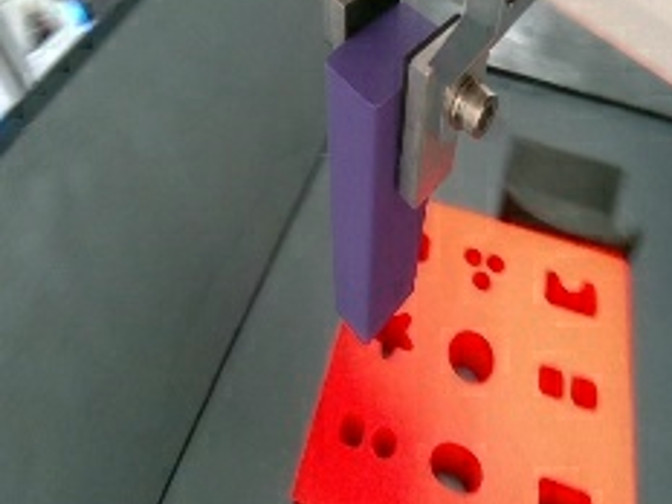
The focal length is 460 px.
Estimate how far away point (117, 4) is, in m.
0.404
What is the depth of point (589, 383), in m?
0.350
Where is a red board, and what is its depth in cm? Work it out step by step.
Pixel: (482, 444)
Edge pixels: (332, 365), (633, 450)
Span in the image = sqrt((633 - 332)**2 + (450 - 365)**2) = 313 px
True span ~ 22.6 cm
Distance = focal length * true span / span in the image = 460 * 22.6 / 313 = 33.2 cm
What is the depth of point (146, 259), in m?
0.377
